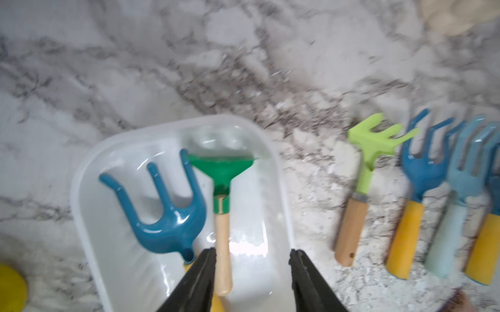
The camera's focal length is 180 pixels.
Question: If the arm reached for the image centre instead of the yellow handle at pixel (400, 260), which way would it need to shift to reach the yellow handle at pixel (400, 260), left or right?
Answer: Right

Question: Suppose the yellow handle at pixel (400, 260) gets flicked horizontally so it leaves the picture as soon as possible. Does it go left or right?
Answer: Right

